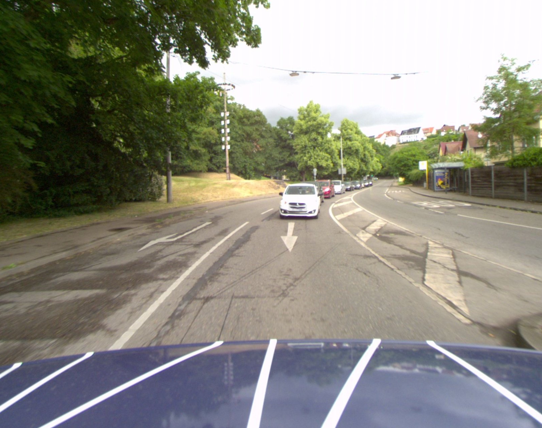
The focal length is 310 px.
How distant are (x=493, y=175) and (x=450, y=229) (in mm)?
12014

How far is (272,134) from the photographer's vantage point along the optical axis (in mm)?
70002

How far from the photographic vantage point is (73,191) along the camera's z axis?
42.7ft

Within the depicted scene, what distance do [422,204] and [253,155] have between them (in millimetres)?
53244

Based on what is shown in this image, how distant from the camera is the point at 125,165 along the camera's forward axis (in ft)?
43.1

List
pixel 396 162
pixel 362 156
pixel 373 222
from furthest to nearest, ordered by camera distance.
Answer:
pixel 362 156 → pixel 396 162 → pixel 373 222

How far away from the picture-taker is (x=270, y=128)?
68.6 meters

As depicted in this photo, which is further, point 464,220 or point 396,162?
point 396,162

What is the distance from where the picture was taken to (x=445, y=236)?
29.7 feet

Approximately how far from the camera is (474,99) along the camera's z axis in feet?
56.4

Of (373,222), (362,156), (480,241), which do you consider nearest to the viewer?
(480,241)

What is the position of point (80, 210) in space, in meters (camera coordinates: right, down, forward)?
(-8.34, -0.21, 13.52)

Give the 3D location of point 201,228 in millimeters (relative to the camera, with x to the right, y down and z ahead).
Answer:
(-2548, 499, 11355)

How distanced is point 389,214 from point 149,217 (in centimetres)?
1151

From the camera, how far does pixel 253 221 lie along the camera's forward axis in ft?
42.9

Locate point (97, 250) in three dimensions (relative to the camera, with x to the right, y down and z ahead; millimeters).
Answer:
(-4439, 895, 7977)

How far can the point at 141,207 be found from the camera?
17510 mm

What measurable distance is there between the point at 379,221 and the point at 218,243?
6916 mm

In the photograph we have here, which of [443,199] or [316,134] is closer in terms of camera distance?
[443,199]

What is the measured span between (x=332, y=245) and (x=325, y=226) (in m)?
3.48

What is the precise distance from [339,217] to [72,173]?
37.8 feet

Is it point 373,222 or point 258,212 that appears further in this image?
point 258,212

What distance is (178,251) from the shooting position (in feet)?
25.5
